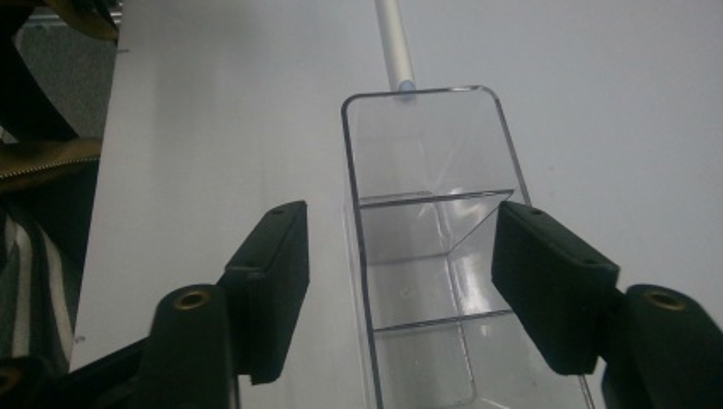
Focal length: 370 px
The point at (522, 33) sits 30.0 centimetres from the camera.
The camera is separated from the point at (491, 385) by 20.2 centimetres.
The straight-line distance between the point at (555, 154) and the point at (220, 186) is 22.8 centimetres.
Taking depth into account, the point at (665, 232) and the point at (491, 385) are 15.8 centimetres apart.
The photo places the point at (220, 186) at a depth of 23.5 centimetres.
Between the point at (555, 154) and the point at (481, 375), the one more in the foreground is the point at (481, 375).
